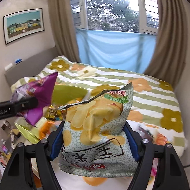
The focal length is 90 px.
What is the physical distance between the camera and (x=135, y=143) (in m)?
0.07

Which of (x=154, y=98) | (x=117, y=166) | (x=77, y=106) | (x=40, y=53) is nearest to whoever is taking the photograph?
(x=117, y=166)

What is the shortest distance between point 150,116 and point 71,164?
71.2cm

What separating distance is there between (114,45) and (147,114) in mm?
1140

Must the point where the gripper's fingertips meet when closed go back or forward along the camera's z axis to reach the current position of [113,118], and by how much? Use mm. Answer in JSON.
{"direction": "back", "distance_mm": 40}

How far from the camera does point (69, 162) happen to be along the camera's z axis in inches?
3.25

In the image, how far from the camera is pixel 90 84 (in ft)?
3.24

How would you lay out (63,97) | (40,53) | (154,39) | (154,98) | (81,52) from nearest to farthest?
(63,97)
(154,98)
(154,39)
(40,53)
(81,52)

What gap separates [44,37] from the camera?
110.3 cm

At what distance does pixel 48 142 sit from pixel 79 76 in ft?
3.65

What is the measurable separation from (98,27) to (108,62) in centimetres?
62.9

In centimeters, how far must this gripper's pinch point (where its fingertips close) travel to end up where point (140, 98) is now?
77.1

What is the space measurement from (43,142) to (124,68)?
5.095 feet

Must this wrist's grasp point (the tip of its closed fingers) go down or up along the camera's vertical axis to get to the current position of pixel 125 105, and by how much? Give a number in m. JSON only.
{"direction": "up", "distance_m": 0.031}

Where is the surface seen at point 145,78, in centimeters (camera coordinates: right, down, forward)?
(64.8, -21.4, 99.9)

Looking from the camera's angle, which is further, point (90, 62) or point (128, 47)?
point (90, 62)

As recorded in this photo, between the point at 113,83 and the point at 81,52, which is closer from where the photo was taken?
the point at 113,83

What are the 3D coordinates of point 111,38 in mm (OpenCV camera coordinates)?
(262, -888, 1193)

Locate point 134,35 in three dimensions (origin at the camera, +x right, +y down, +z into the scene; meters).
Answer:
(0.587, -0.891, 1.011)

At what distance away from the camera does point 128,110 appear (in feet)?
0.31

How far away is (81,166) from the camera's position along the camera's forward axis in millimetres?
83

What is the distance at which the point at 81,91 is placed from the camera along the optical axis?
0.42 m

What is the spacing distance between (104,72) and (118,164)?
1145 mm

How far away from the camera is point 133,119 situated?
2.007 feet

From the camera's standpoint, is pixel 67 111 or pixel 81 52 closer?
pixel 67 111

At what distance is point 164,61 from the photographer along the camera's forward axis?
0.92 meters

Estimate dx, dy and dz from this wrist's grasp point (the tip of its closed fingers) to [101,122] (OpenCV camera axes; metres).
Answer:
(0.007, -0.017, -0.045)
